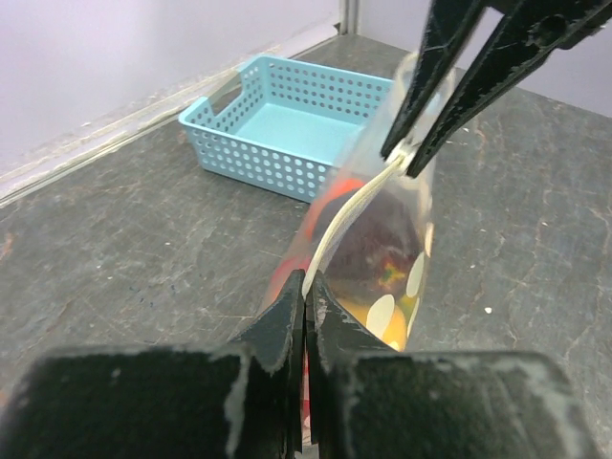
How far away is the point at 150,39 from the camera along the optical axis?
1.907 ft

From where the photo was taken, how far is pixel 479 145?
56.3 centimetres

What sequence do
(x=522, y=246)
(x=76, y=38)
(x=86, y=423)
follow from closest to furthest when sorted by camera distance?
1. (x=86, y=423)
2. (x=522, y=246)
3. (x=76, y=38)

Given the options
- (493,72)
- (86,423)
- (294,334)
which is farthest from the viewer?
(493,72)

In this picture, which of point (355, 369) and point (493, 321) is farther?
point (493, 321)

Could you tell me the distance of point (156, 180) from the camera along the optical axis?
0.53 m

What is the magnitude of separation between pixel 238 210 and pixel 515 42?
400 millimetres

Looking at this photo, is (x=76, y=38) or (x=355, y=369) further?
(x=76, y=38)

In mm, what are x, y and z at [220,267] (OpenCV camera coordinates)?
(-104, 44, 423)

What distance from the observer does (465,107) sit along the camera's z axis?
137mm

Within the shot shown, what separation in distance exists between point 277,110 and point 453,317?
43.5 cm

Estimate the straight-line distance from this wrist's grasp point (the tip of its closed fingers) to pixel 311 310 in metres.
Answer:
0.05

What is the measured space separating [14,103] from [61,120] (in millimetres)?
60

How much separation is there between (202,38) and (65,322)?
1.661ft

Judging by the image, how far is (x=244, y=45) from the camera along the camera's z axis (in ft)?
2.36

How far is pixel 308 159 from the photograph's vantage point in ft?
1.37

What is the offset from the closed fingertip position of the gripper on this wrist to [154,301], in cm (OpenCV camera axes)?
(-16.6, 5.9, 24.7)

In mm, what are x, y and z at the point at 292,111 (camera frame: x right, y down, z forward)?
(-33, -197, 627)

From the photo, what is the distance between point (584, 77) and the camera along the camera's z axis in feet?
2.04

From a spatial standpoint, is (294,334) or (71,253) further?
(71,253)

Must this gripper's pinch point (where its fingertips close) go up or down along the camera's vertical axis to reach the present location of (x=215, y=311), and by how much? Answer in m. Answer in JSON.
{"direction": "down", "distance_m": 0.066}

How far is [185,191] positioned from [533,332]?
0.44 metres

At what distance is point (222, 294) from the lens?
0.40 m

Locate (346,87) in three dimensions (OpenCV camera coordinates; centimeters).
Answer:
(5.2, -21.4, 56.3)

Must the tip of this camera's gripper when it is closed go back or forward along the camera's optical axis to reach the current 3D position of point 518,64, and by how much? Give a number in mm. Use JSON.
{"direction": "back", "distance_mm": 31}

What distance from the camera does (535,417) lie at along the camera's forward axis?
0.03 m

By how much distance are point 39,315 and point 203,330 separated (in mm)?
178
